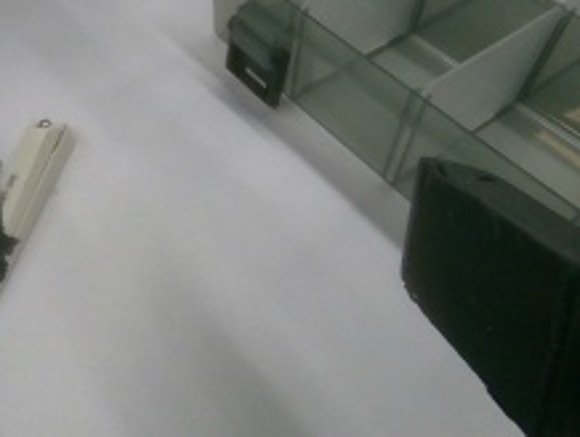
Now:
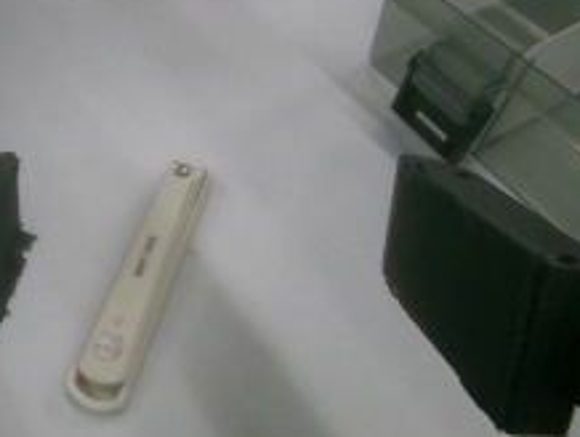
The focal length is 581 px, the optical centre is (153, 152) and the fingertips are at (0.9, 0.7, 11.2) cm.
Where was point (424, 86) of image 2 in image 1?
[242, 43]
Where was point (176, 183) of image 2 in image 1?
[36, 133]
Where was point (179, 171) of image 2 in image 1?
[40, 125]
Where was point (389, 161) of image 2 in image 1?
[228, 112]
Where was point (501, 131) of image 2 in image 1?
[313, 79]
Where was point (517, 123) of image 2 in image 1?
[325, 72]
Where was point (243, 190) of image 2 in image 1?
[101, 140]
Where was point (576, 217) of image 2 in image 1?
[364, 138]
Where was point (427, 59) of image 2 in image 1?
[240, 21]
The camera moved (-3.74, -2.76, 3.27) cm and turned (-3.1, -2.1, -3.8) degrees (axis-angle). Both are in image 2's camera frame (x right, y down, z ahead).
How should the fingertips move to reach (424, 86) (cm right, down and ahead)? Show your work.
Same point in image 1: (242, 43)
Lens distortion: small
With the camera's turn undone = (242, 43) rotated by (3.1, 2.1, 3.8) degrees = (273, 16)
Parallax in x = 273 - 424 = -151 px
Pixels from centre = 273 - 153 = 120 px
Depth = (focal length * move right - pixels from centre * move ahead) / parallax = (581 * (-3.74) - 120 * 3.27) / (-151) = (-2172.94 - 392.4) / (-151) = -2565.34 / (-151) = 17.0 cm
Right of the camera = (x - centre x) * depth / focal length = (424 - 153) * 17.0 / 581 = 7.9 cm
Down from the camera = (y - centre y) * depth / focal length = (86 - 152) * 17.0 / 581 = -1.9 cm
Offset = (right, down, depth) - fingertips = (7.9, -1.9, 17.0) - (0.9, 0.7, 11.2) = (7.0, -2.6, 5.8) cm
Would closing now pinch that exact spot? no
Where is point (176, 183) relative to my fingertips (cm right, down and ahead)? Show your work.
Same point in image 1: (36, 133)
Lens distortion: small
With the camera's turn undone = (36, 133) rotated by (3.1, 2.1, 3.8) degrees = (60, 95)
Parallax in x = 60 - 176 = -116 px
Pixels from centre = 60 - 153 = -93 px
Depth = (focal length * move right - pixels from centre * move ahead) / parallax = (581 * (-3.74) - (-93) * 3.27) / (-116) = (-2172.94 - (-304.11)) / (-116) = -1868.83 / (-116) = 16.1 cm
Right of the camera = (x - centre x) * depth / focal length = (176 - 153) * 16.1 / 581 = 0.6 cm
Down from the camera = (y - centre y) * depth / focal length = (183 - 152) * 16.1 / 581 = 0.9 cm
Offset = (right, down, depth) - fingertips = (0.6, 0.9, 16.1) - (0.9, 0.7, 11.2) = (-0.3, 0.2, 4.9) cm
Would closing now pinch that exact spot? no
